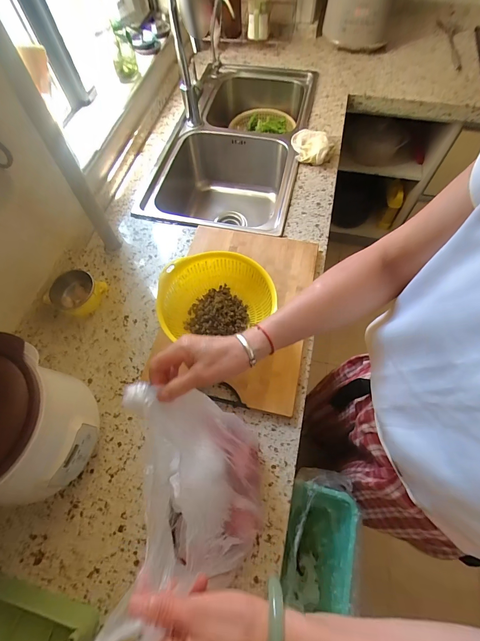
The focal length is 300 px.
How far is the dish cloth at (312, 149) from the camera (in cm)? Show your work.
Edges: (291, 145), (334, 145)
Actual size ≈ 12.2 cm
Apparent size = 334 - 291 = 43 px
Distance = focal length × actual size / apparent size = 300 × 12.2 / 43 = 85.1 cm
